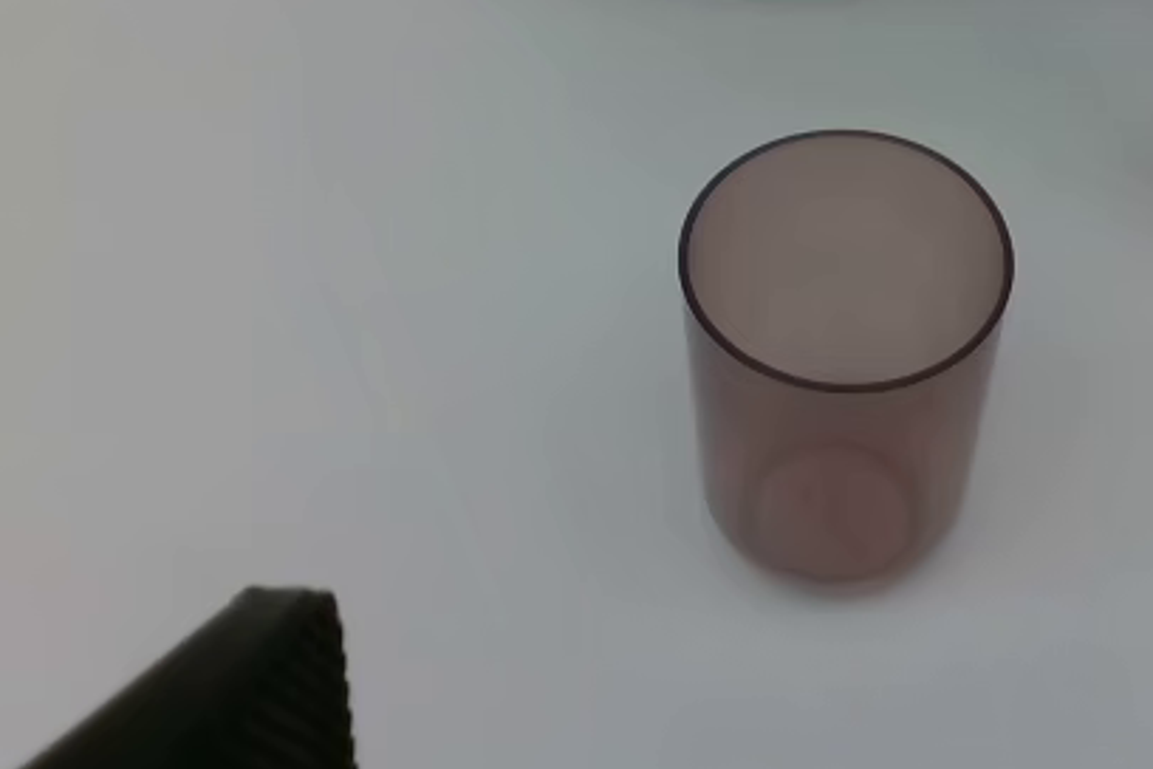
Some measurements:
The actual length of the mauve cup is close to 10.5 cm.
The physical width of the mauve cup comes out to 6.4 cm.
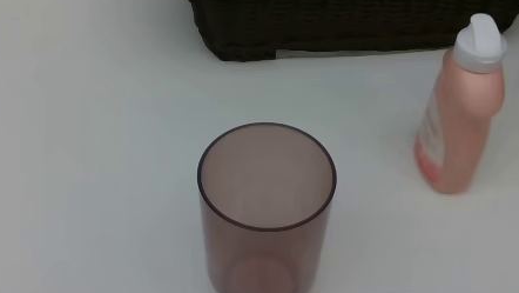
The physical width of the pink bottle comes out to 4.0 cm.
